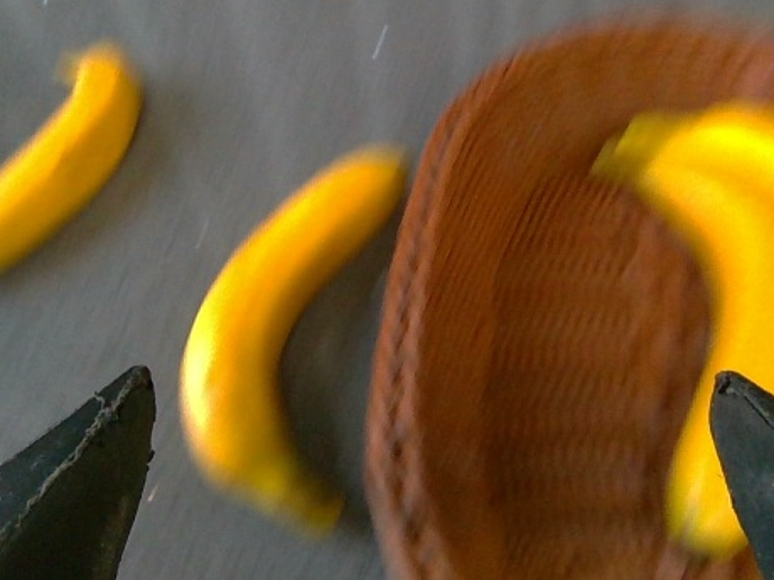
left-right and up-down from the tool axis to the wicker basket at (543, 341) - 65 mm to the right, 120 mm down.
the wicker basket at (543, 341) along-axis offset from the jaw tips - 161 mm.
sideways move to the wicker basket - 65 mm to the right.
